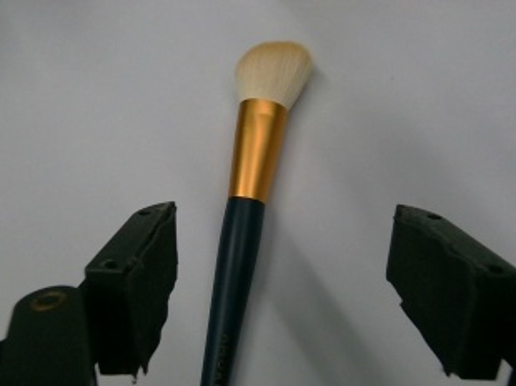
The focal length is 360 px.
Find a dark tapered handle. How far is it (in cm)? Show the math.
Pixel: (238, 243)
Edges: (212, 296), (245, 302)
Span in the image = sqrt((245 - 212)^2 + (302 - 296)^2) = 34 px
Physical span ≈ 1.4 cm
Distance from the camera = focal length * physical span / span in the image = 360 * 1.4 / 34 = 14.8 cm
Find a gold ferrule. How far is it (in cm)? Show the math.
Pixel: (262, 123)
Edges: (249, 196), (265, 99)
Span in the image = sqrt((265 - 249)^2 + (196 - 99)^2) = 98 px
Physical span ≈ 4.4 cm
Distance from the camera = focal length * physical span / span in the image = 360 * 4.4 / 98 = 16.2 cm
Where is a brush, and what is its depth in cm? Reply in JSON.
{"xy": [273, 69], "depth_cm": 16.1}
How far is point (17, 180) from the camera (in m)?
0.18
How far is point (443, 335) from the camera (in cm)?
7.7
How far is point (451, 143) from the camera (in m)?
0.16
